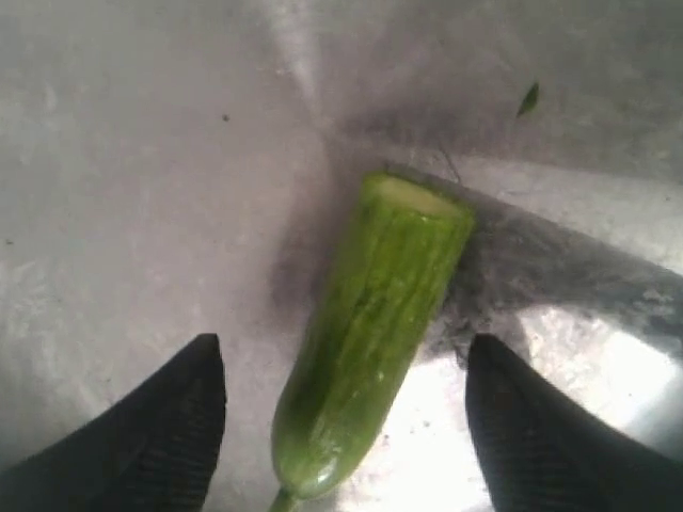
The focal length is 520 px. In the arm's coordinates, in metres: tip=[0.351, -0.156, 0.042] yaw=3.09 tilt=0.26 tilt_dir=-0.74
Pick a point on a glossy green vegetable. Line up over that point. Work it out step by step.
Glossy green vegetable: pixel (368, 341)
Spot straight below the gripper: (346, 372)
Error right in the picture ≈ 0.006 m
Error up in the picture ≈ 0.011 m
Picture right, in the arm's axes = (cos(yaw), sin(yaw)) = (cos(3.09), sin(3.09)) = (-0.999, 0.052)
Picture up, in the arm's axes = (-sin(yaw), cos(yaw)) = (-0.052, -0.999)
Move = error right · picture right + error up · picture up = 0.006 · (-0.999, 0.052) + 0.011 · (-0.052, -0.999) = (-0.007, -0.011) m
New position = tip + move = (0.351, -0.156) + (-0.007, -0.011) = (0.344, -0.167) m
Distance to move = √((-0.007)² + (-0.011)²) = 0.013 m
Lined up already (within 0.02 m)? 0.013 < 0.02, so yes
